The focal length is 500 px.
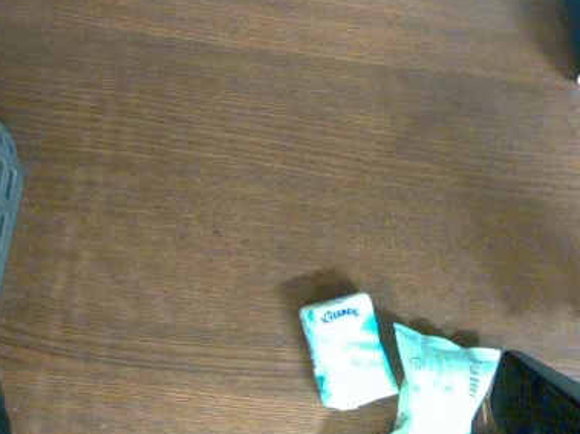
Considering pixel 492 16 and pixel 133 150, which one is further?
pixel 492 16

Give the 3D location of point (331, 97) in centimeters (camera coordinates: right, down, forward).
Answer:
(3.4, -10.2, 42.5)

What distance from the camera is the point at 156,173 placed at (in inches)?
15.65

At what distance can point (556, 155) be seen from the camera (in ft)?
1.44

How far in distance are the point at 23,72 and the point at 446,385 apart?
0.41 metres

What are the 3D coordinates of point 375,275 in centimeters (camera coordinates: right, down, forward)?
(6.7, 4.7, 40.4)

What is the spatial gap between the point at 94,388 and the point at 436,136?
342 millimetres

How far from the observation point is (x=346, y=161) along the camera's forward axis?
41.7 centimetres

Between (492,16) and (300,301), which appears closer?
(300,301)

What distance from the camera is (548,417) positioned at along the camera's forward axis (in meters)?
0.08

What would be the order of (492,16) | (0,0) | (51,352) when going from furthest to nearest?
(492,16) > (0,0) > (51,352)

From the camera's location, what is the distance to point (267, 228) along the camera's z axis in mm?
401

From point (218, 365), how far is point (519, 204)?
0.28 m

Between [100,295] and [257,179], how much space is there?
0.508 feet

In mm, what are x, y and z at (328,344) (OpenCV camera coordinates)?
(27, 92, 362)

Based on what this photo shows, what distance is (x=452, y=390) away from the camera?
0.36m

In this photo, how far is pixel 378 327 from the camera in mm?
398

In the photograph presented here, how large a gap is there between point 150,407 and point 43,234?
0.16 meters

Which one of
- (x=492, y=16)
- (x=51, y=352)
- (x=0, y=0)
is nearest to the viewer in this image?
(x=51, y=352)

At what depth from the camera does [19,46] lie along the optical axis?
15.81 inches

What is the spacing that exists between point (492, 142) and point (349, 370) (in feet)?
0.75

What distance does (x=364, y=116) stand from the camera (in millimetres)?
425

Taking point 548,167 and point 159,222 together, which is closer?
point 159,222
